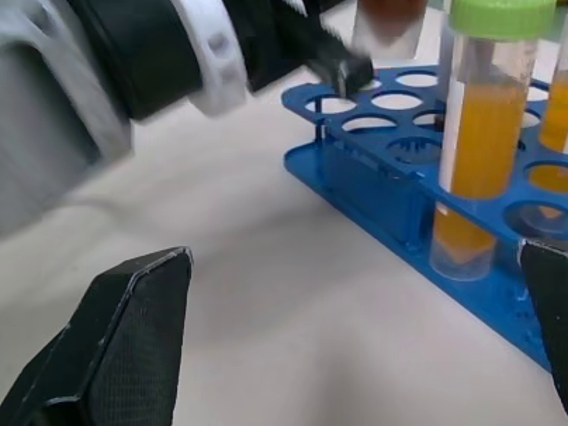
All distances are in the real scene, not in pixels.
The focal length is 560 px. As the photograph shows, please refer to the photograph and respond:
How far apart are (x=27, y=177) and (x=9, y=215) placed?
0.01 m

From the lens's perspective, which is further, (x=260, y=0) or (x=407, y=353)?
(x=407, y=353)

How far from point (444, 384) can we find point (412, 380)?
0.038 feet

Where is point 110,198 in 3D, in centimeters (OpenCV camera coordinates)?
(-9.7, -0.7, 31.6)

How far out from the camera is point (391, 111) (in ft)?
0.93

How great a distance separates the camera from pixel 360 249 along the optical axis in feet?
0.86

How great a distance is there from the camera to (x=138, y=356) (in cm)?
7.4

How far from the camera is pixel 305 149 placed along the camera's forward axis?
0.34 metres

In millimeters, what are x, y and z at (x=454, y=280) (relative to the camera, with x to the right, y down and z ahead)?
(72, 28, 230)

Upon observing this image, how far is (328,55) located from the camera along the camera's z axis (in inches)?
6.53

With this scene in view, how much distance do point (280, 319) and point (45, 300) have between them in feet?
0.35

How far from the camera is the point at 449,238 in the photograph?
0.738 ft

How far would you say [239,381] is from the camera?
199 millimetres

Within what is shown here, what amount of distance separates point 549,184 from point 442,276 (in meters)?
0.06

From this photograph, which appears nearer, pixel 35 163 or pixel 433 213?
pixel 35 163

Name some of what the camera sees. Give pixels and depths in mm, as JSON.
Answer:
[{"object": "yellow-orange tubes", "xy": [487, 120], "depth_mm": 197}]

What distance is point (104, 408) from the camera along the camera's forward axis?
0.207 feet

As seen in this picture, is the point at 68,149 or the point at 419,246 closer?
the point at 68,149
